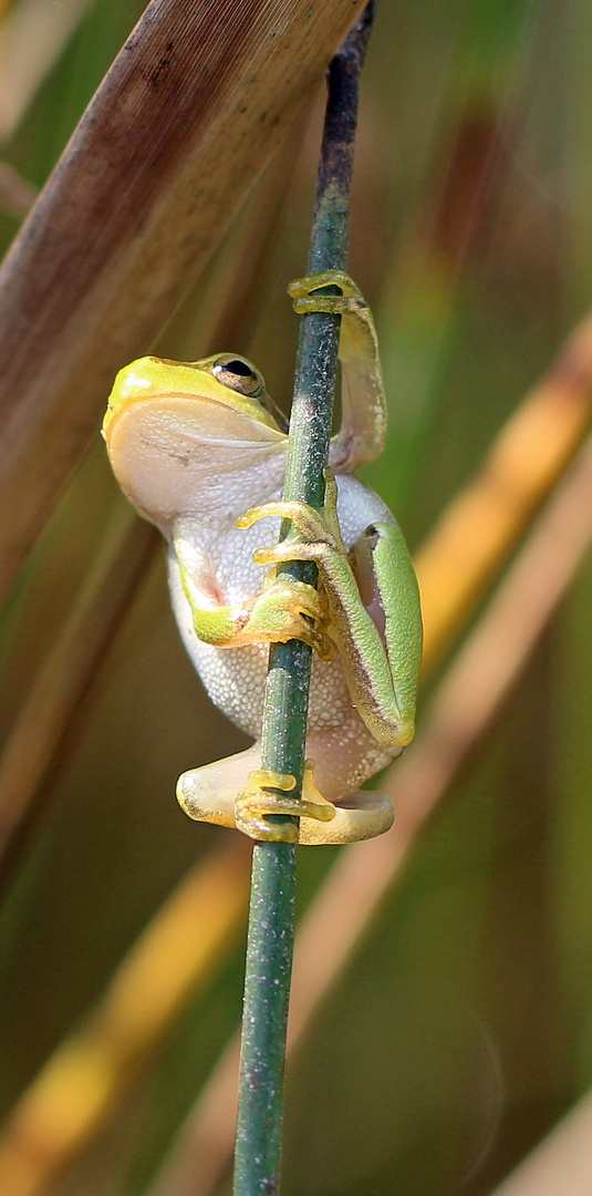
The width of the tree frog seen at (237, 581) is 2 cm.
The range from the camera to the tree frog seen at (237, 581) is 11 cm.
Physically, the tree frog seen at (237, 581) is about 4 cm in length.
